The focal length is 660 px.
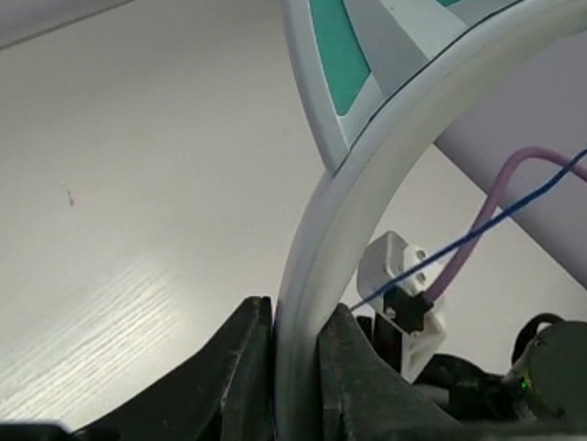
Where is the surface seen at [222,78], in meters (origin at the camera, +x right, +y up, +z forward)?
(-0.087, 0.177, 0.830)

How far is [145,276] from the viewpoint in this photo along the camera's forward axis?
2.125ft

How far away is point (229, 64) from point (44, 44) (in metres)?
0.220

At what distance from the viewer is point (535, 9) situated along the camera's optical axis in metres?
0.118

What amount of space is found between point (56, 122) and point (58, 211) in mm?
111

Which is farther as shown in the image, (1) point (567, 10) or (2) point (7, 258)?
(2) point (7, 258)

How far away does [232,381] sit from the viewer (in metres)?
0.097

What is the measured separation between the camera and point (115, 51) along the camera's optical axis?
31.02 inches

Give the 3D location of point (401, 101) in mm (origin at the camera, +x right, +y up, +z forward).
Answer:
(20, 22, 120)

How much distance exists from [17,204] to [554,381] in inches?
20.24

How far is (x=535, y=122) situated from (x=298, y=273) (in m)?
0.750

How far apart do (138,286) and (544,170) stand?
51.8 cm

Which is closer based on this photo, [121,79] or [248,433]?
[248,433]

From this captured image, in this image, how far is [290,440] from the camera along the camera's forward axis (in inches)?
4.97

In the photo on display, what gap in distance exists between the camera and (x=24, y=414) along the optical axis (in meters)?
0.542

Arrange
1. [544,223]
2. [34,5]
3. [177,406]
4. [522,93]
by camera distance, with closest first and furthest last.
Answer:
[177,406] < [34,5] < [522,93] < [544,223]

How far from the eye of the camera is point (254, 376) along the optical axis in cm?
10.8

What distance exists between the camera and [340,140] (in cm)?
12.2

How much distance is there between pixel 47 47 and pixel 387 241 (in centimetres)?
54.7

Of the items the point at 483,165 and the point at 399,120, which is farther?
the point at 483,165

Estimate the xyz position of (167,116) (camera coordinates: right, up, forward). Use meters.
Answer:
(-0.144, 0.118, 0.764)

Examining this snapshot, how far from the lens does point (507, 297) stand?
81.0 centimetres

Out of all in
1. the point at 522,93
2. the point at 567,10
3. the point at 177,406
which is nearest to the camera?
the point at 177,406
